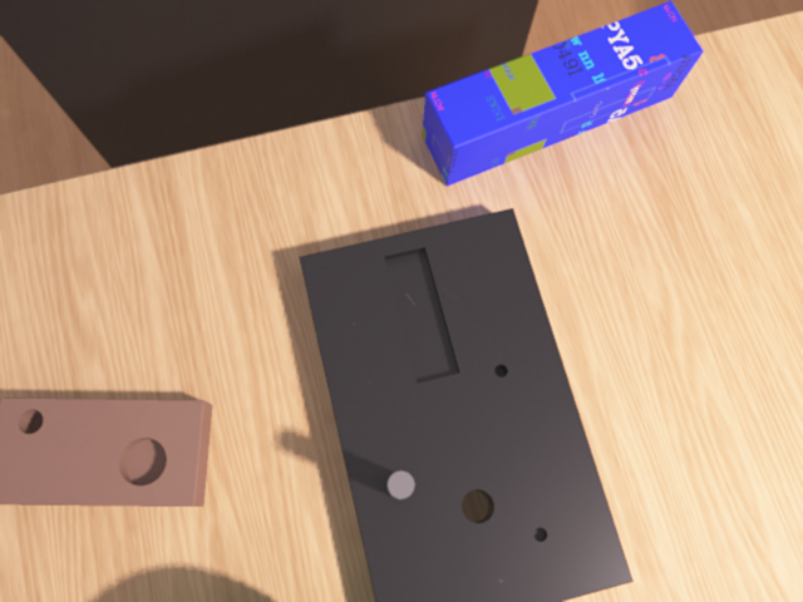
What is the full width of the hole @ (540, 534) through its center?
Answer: About 0.6 centimetres.
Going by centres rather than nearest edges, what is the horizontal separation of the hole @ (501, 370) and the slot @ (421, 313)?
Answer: About 4.9 centimetres.
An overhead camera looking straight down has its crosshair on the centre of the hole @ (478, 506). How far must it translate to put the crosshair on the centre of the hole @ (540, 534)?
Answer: About 3.1 centimetres.
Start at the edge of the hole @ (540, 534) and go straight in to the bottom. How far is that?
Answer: About 0.6 centimetres.
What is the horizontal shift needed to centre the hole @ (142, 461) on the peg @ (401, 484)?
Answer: About 12.3 centimetres.
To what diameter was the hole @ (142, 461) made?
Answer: About 2.3 centimetres.
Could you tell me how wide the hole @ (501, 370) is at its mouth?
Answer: About 0.7 centimetres.
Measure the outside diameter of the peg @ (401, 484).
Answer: About 1.1 centimetres.
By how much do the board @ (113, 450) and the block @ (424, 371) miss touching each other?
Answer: About 6.0 centimetres.
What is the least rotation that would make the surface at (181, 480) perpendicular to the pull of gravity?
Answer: About 0 deg.
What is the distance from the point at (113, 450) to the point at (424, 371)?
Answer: About 15.5 centimetres.
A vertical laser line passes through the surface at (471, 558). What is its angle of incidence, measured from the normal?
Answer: About 0 deg.
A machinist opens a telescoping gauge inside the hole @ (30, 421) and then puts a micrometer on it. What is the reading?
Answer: About 1.2 centimetres.
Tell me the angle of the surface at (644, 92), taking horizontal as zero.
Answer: About 90 deg.
